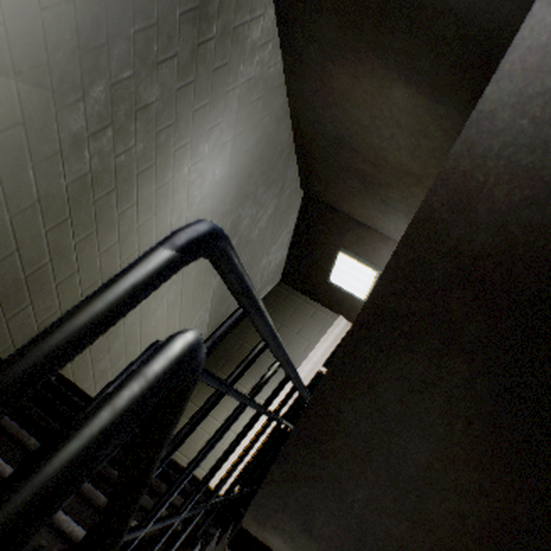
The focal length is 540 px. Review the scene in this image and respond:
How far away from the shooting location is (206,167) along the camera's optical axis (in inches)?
149

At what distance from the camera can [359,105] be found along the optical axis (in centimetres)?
388

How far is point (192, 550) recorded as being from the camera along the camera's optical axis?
205 cm

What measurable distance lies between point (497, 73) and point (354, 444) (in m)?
1.79

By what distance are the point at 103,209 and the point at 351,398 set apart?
5.55 feet

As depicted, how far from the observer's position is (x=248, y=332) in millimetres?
6247

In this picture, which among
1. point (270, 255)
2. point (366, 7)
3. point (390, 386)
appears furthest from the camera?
point (270, 255)

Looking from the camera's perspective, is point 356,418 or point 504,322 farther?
point 356,418

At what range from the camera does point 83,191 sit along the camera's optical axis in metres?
2.78

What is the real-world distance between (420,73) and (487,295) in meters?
1.54

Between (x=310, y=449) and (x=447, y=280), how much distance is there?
1116 mm

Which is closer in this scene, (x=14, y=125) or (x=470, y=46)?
(x=14, y=125)

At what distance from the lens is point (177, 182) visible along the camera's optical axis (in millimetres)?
3550

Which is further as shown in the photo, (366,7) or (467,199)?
(366,7)

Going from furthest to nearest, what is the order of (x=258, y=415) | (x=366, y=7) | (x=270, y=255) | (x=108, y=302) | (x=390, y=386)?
(x=270, y=255)
(x=366, y=7)
(x=390, y=386)
(x=258, y=415)
(x=108, y=302)

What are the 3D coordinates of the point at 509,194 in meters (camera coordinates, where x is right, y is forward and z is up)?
(0.96, 2.31, 0.33)

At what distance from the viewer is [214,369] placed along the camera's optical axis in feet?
19.1

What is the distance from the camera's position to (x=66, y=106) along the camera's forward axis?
2402 millimetres

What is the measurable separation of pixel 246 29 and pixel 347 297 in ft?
12.1

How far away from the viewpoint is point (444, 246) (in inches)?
95.5

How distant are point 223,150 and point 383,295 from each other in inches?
73.3

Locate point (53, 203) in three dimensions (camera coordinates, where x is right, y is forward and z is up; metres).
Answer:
(-1.09, 2.62, 0.35)

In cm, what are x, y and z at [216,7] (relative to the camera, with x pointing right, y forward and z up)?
(-32, 300, 144)
